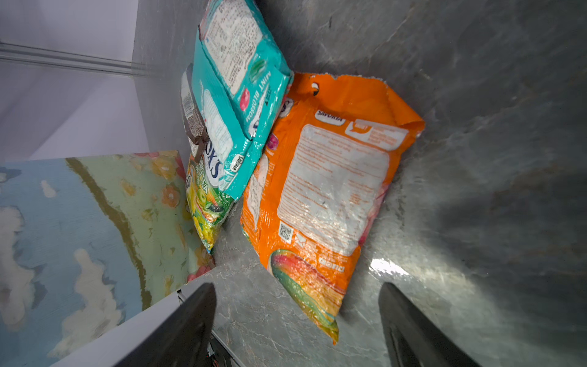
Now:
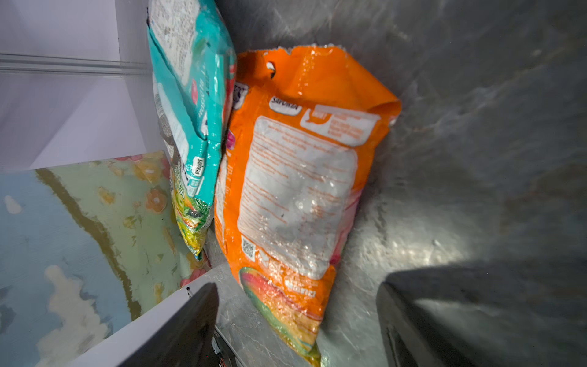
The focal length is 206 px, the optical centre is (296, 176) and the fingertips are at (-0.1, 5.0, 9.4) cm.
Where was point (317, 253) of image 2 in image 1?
[350, 234]
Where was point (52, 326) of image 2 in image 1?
[76, 306]
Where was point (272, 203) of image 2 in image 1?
[315, 192]
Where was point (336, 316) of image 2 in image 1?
[353, 295]
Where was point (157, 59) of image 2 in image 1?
[207, 70]
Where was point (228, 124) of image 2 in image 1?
[272, 128]
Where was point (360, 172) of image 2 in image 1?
[390, 170]
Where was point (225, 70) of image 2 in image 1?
[285, 87]
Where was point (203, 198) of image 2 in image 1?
[232, 192]
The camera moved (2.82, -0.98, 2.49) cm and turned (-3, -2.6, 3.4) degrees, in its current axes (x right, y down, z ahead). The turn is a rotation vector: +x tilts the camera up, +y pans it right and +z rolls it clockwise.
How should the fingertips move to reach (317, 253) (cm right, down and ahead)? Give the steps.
Same point in image 1: (350, 234)
Lens distortion: small
Without the rotation = (350, 234) rotated by (3, 2.6, -3.4) degrees = (362, 220)
Parallax in x = 362 - 317 = 45 px
Pixels from centre = 362 - 296 = 66 px
Depth = (focal length * move right - pixels from centre * move ahead) / parallax = (206 * 2.82 - 66 * 2.49) / 45 = (580.92 - 164.34) / 45 = 416.58 / 45 = 9.3 cm
Right of the camera ~ 0.9 cm
Down from the camera ~ 3.2 cm
Offset = (right, down, depth) - fingertips = (0.9, 3.2, 9.3) - (-0.1, 5.0, 9.4) = (1.0, -1.8, -0.1) cm
If I closed now, would that point be between the fingertips? maybe
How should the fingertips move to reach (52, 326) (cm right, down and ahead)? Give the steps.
Same point in image 1: (76, 306)
Lens distortion: small
Without the rotation = (76, 306) rotated by (3, 2.6, -3.4) degrees = (108, 298)
Parallax in x = 108 - 52 = 56 px
Pixels from centre = 108 - 296 = -188 px
Depth = (focal length * move right - pixels from centre * move ahead) / parallax = (206 * 2.82 - (-188) * 2.49) / 56 = (580.92 - (-468.12)) / 56 = 1049.04 / 56 = 18.7 cm
Right of the camera ~ -22.1 cm
Down from the camera ~ 12.6 cm
Offset = (right, down, depth) - fingertips = (-22.1, 12.6, 18.7) - (-0.1, 5.0, 9.4) = (-22.0, 7.6, 9.3) cm
If I closed now, would that point be between the fingertips? no
